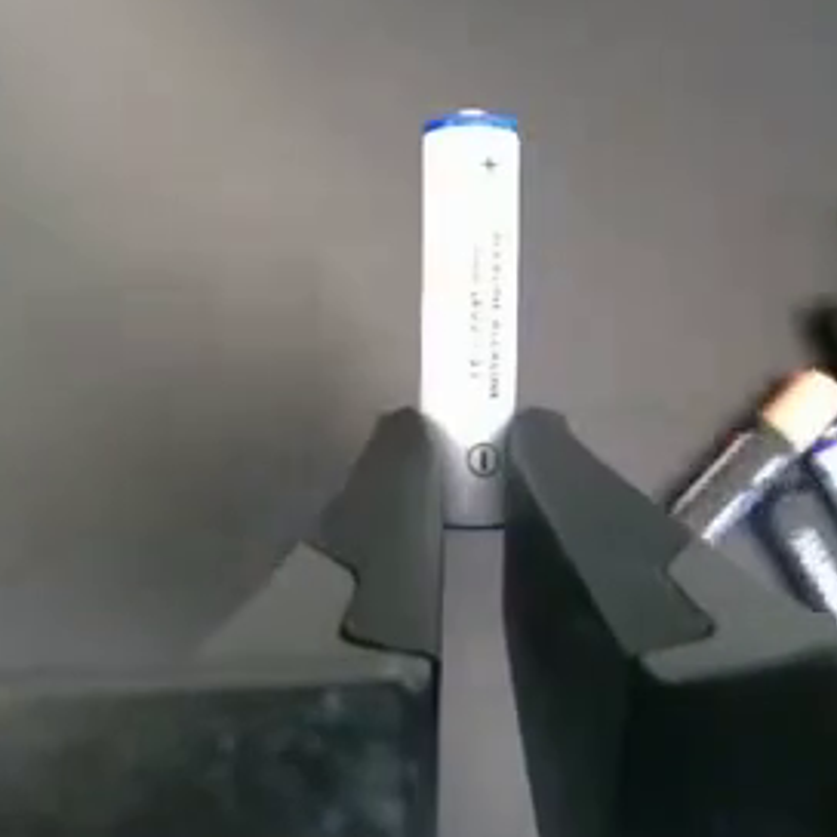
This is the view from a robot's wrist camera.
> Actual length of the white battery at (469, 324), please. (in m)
Roughly 0.045 metres
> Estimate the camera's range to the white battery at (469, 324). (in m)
Roughly 0.106 metres
